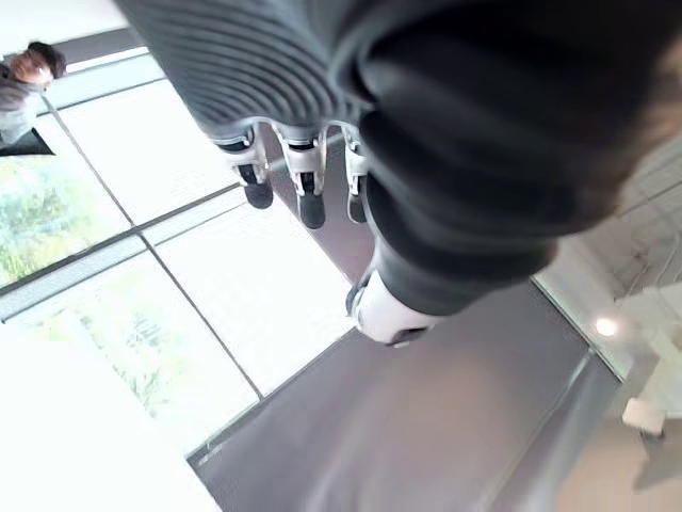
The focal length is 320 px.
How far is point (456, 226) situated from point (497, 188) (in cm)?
1.0

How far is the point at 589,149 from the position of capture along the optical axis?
0.188 feet

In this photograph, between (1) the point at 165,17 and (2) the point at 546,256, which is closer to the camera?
(1) the point at 165,17

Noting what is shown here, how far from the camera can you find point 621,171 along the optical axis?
0.204 ft

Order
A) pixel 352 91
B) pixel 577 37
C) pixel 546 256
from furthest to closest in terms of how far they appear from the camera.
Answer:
pixel 546 256
pixel 352 91
pixel 577 37

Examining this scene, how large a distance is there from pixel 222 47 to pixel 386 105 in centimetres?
3.3

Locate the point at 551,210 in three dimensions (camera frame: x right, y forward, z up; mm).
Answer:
(41, 65, 11)

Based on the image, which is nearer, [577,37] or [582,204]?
[577,37]

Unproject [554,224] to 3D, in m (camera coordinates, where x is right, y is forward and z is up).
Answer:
(0.042, 0.066, 0.009)

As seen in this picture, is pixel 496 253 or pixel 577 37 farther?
pixel 496 253

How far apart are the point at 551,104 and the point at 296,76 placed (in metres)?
0.048

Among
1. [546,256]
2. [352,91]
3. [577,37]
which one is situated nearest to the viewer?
[577,37]

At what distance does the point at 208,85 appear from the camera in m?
0.074

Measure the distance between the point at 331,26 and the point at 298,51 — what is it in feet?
0.033

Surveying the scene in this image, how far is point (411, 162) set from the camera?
65 millimetres

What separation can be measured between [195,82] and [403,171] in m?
0.052

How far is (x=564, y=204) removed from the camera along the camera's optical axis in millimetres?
65

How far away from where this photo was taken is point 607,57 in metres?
0.047

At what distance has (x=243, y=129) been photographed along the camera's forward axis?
0.092m

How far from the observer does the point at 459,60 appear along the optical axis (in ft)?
0.162

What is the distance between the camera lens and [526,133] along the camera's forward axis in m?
0.055

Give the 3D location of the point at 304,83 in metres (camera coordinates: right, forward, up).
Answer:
(-0.010, 0.068, 0.039)
